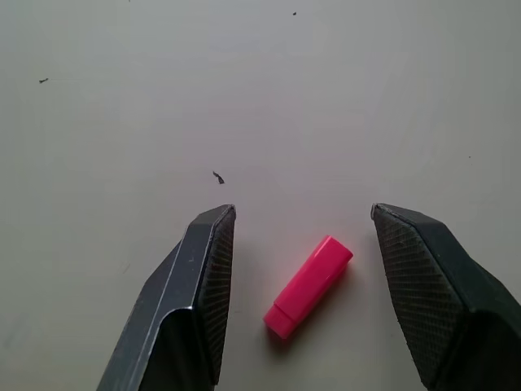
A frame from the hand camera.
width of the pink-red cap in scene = 1cm
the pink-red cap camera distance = 10cm
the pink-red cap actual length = 4cm
